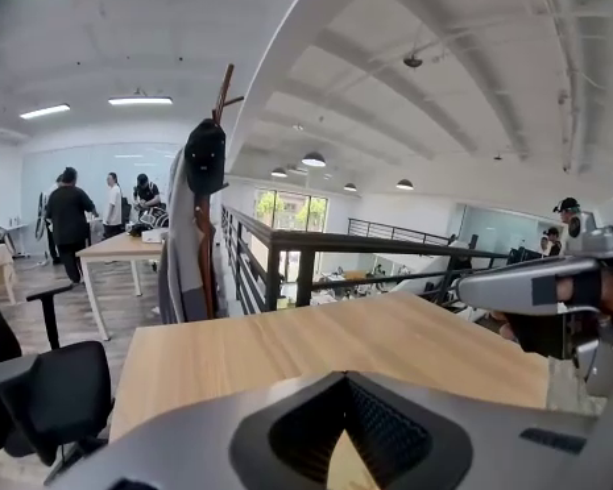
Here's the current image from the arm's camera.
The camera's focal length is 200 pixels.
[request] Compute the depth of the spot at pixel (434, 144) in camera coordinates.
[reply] 4.61 meters.
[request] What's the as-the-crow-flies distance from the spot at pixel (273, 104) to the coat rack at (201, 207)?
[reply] 4.54 meters.
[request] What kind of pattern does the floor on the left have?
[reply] wood-plank pattern
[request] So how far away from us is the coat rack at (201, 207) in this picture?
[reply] 0.80 meters.
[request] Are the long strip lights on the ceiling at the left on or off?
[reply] The strip lights are on.
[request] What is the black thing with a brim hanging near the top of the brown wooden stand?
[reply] a black cap
